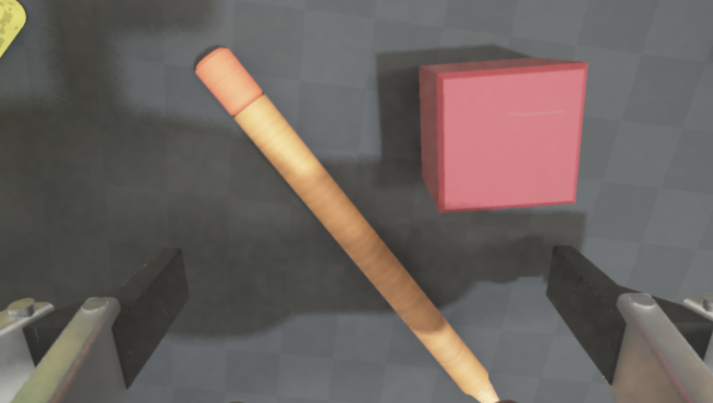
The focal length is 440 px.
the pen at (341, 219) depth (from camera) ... 11.6 cm
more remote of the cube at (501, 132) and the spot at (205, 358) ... The spot at (205, 358)
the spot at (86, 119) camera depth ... 11.7 cm
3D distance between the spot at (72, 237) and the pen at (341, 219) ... 8.0 cm
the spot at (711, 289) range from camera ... 13.4 cm
